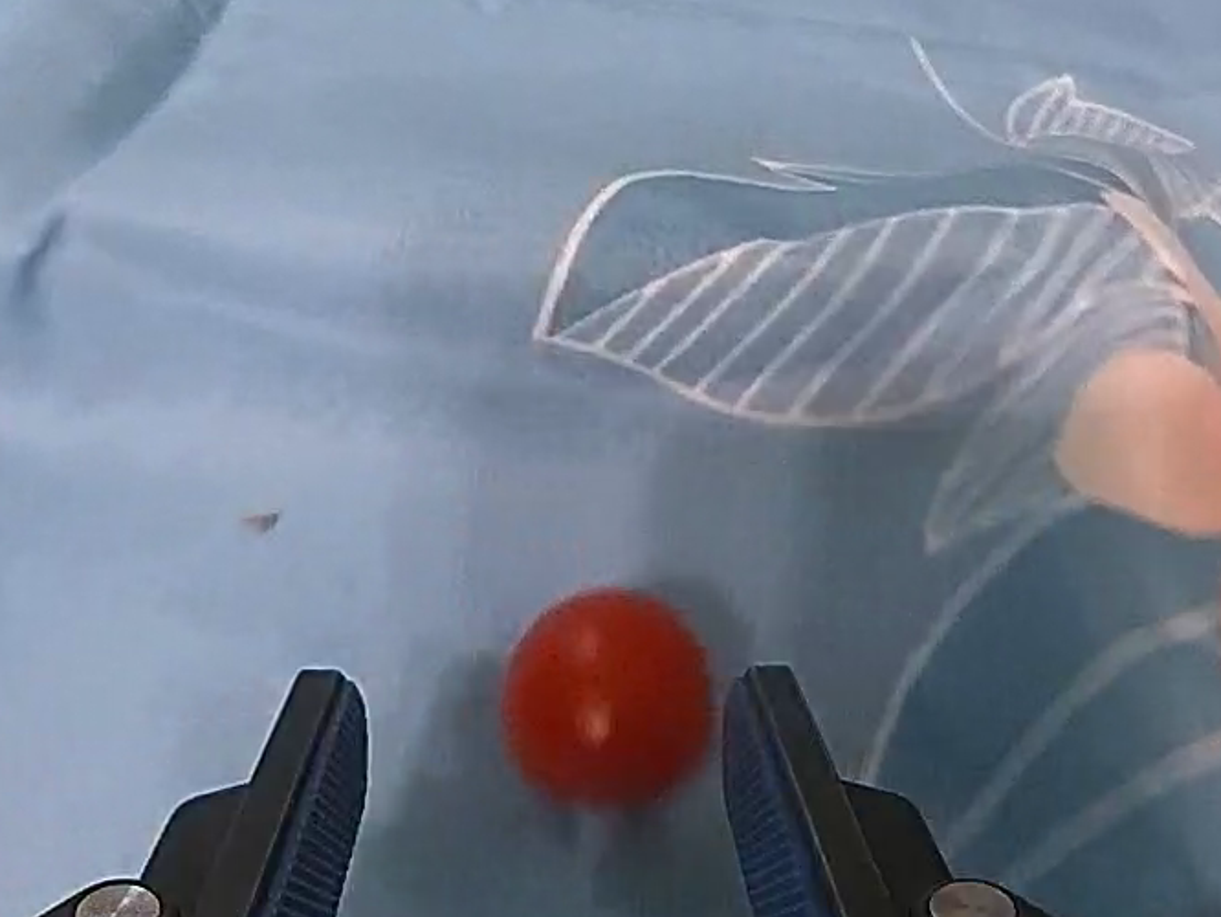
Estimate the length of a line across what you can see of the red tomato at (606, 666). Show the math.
True span ≈ 2.7 cm
Endpoints: (606, 589), (606, 804)
Span in pixels = 804 - 589 = 215 px
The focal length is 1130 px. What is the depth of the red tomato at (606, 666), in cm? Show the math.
Distance = focal length · true span / span in pixels = 1130 · 2.7 / 215 = 14.2 cm
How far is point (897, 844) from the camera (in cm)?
8.9
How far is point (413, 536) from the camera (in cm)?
17.0
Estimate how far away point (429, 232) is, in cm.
17.0
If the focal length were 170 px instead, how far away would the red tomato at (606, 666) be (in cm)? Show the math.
Distance = focal length · true span / span in pixels = 170 · 2.7 / 215 = 2.1 cm
